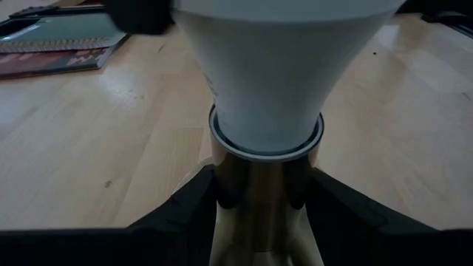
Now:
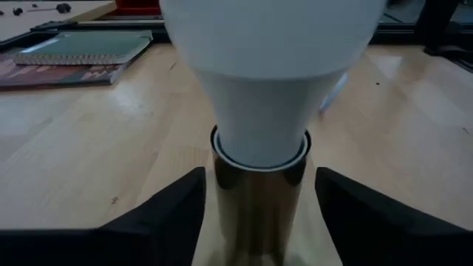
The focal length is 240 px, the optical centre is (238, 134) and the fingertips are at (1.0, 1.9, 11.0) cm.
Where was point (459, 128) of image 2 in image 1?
[459, 93]
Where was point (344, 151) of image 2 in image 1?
[344, 122]
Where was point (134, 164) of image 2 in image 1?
[127, 148]
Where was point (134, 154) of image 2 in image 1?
[125, 138]
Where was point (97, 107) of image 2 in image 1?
[84, 93]
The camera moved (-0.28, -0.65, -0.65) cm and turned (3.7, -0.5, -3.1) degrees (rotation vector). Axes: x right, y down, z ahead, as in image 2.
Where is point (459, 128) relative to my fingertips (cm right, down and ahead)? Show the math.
In image 1: (459, 93)
Lens distortion: small
With the camera's turn undone = (459, 93) rotated by (-3.7, 0.5, 3.1) degrees = (463, 121)
Disparity in y = 121 - 128 = -7 px, too small to triangulate
Estimated depth ≈ 23.2 cm
Right of the camera ≈ 21.7 cm
Down from the camera ≈ -0.7 cm
Offset = (right, down, depth) - fingertips = (21.7, -0.7, 23.2) - (1.0, 1.9, 11.0) = (20.7, -2.6, 12.2) cm
Between the fingers? no
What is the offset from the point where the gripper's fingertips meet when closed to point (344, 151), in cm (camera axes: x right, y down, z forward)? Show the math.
In image 1: (344, 122)
Lens distortion: small
With the camera's turn undone = (344, 122) rotated by (-3.7, 0.5, 3.1) degrees = (347, 143)
Disparity in y = 143 - 151 = -8 px, too small to triangulate
Estimated depth ≈ 20.9 cm
Right of the camera = (x - centre x) × depth / focal length = (344 - 238) × 20.9 / 240 = 9.2 cm
Down from the camera = (y - centre y) × depth / focal length = (151 - 134) × 20.9 / 240 = 1.5 cm
Offset = (right, down, depth) - fingertips = (9.2, 1.5, 20.9) - (1.0, 1.9, 11.0) = (8.2, -0.4, 9.9) cm
Between the fingers? no
